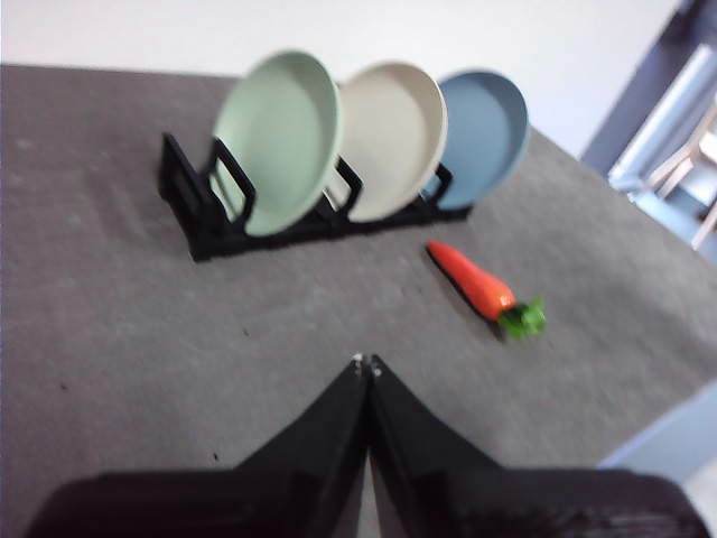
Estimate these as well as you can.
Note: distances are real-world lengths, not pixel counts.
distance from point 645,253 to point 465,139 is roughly 373 millimetres
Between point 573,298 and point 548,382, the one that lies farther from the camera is point 573,298.
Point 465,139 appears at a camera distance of 701 millimetres.
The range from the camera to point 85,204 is 519 millimetres.
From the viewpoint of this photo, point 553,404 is 516 millimetres away.
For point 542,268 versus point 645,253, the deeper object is point 645,253.
